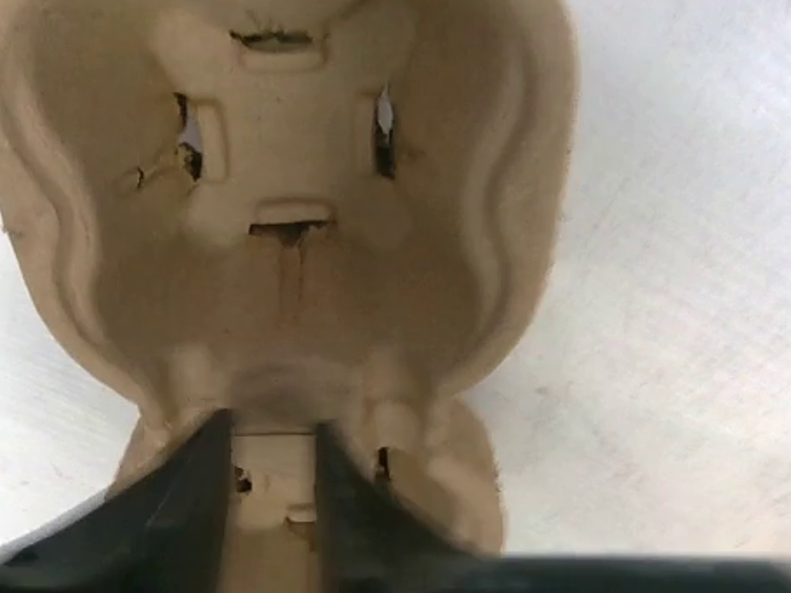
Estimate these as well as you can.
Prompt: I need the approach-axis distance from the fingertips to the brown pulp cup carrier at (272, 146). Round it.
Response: 5 centimeters forward.

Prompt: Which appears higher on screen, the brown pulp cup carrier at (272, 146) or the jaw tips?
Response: The brown pulp cup carrier at (272, 146).

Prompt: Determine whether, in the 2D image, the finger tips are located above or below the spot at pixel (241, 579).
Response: Above.

